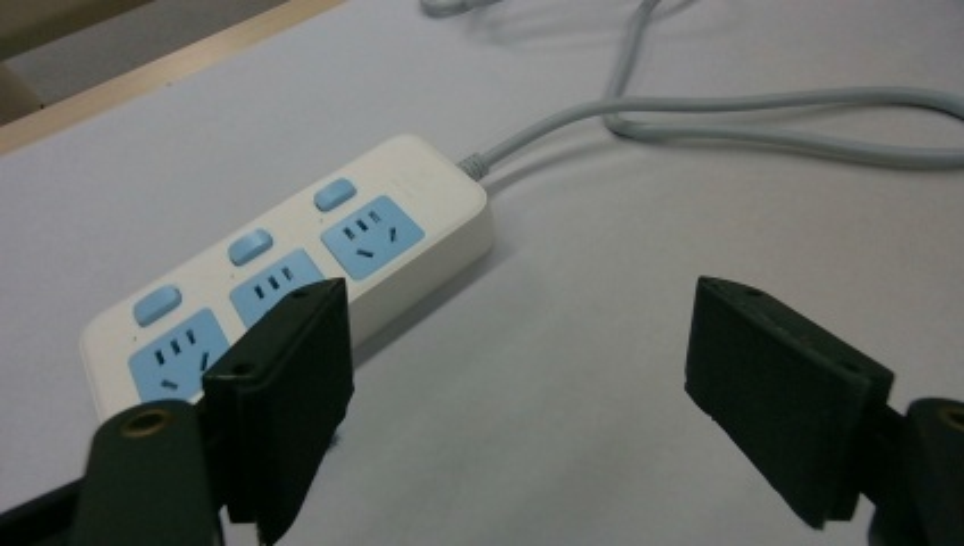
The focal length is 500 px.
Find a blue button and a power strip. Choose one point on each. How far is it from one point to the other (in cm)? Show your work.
Blue button: at (162, 301), depth ≈ 19.5 cm
Power strip: at (387, 226), depth ≈ 20.6 cm
Offset in the image plane ≈ 9.3 cm
Depth offset = 20.6 − 19.5 = 1.1 cm
Straight-line distance = √(offset in the image plane² + depth offset²) = √(9.3² + 1.1²) = 9.4 cm
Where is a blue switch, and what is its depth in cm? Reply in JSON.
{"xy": [253, 244], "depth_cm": 20.6}
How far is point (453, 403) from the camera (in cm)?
18.9
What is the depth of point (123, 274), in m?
0.251
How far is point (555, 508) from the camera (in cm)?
16.3
